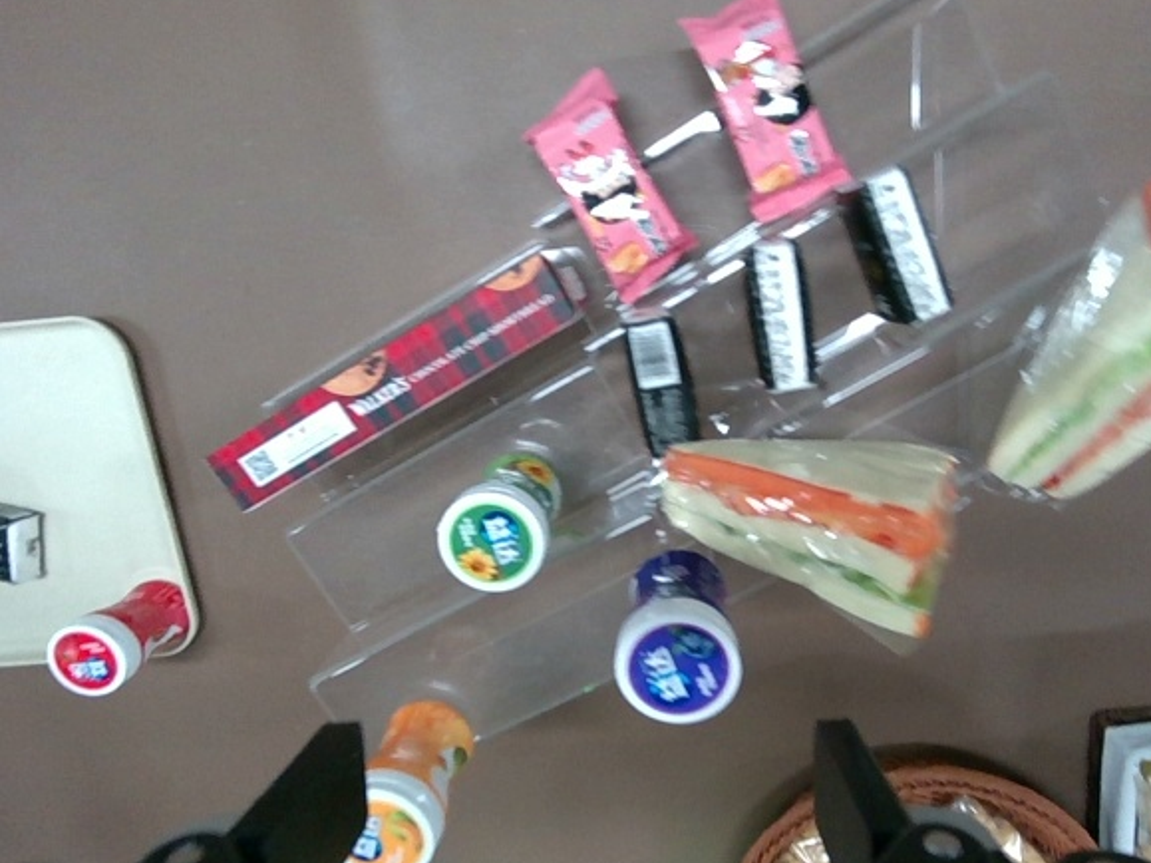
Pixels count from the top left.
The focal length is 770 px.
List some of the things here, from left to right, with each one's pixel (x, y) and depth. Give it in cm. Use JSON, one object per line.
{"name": "black small box", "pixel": [20, 529], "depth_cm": 56.9}
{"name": "white tray", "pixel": [78, 450], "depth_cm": 57.1}
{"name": "red plaid cookie box", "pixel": [476, 333], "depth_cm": 42.4}
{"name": "pink snack packet", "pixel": [583, 144], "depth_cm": 43.7}
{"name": "black small box", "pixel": [662, 384], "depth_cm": 39.3}
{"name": "wrapped sandwich", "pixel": [863, 527], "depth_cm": 30.8}
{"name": "black small box", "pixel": [883, 219], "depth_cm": 36.7}

